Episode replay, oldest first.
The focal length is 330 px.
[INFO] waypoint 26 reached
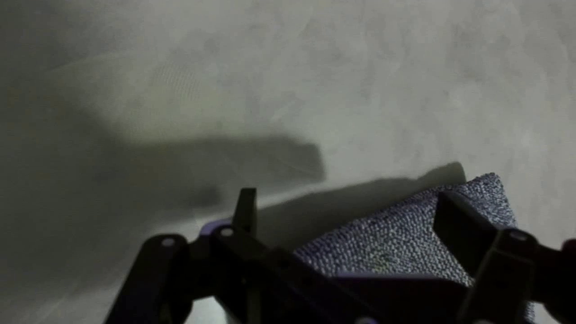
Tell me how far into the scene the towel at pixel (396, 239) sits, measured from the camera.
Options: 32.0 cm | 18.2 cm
18.2 cm
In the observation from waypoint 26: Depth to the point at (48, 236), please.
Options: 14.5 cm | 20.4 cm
14.5 cm
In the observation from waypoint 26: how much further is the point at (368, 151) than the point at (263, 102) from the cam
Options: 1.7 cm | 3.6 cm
3.6 cm
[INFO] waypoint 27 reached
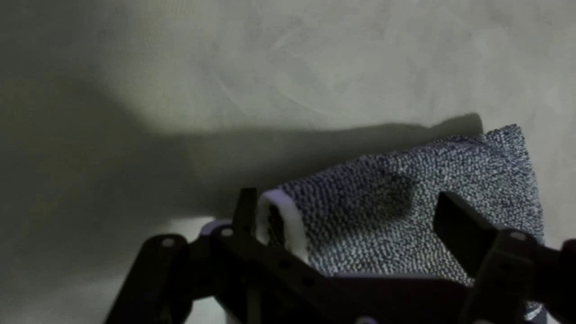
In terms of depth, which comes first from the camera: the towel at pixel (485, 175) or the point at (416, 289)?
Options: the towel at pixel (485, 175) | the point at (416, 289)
the point at (416, 289)
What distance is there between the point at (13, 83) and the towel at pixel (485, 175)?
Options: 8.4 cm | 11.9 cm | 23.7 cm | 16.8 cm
23.7 cm
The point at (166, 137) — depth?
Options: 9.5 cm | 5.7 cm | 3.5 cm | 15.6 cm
15.6 cm
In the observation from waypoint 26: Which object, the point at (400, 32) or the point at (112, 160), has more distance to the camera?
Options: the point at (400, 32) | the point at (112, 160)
the point at (400, 32)
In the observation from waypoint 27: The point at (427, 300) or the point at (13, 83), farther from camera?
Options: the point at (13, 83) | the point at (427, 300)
the point at (13, 83)
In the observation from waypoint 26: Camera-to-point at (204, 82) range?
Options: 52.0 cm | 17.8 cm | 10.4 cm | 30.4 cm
17.8 cm
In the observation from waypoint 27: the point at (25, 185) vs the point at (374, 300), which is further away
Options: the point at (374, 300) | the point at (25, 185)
the point at (25, 185)
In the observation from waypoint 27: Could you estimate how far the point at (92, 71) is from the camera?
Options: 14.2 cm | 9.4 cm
14.2 cm
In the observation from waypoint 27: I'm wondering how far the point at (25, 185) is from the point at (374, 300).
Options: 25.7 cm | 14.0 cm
14.0 cm
